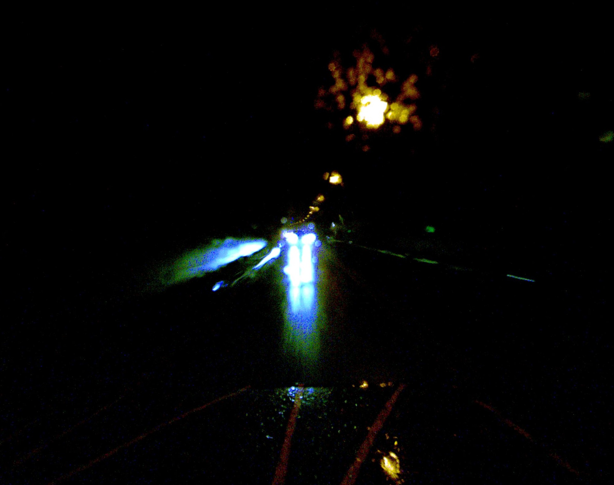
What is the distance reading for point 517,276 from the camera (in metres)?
9.67

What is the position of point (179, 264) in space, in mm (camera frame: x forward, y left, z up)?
(8285, 3589, -616)

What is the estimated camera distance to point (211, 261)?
11112 millimetres

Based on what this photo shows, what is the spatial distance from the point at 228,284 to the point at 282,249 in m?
17.7

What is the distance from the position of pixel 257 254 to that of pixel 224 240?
685 centimetres

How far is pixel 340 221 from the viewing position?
5136cm

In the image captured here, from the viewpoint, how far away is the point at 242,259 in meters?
16.1

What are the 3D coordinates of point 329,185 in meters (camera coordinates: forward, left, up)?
(23.66, -1.77, 4.53)

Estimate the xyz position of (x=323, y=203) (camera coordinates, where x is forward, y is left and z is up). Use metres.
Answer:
(40.54, -2.12, 5.34)

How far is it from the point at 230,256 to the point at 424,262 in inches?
347

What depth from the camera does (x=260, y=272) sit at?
41.0 ft

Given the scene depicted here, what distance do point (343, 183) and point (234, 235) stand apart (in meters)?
10.5

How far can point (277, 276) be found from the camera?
11.3 meters

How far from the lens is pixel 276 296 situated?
25.3ft

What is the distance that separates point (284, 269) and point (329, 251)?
861 centimetres

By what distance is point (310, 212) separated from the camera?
206 feet

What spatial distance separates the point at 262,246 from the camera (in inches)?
988
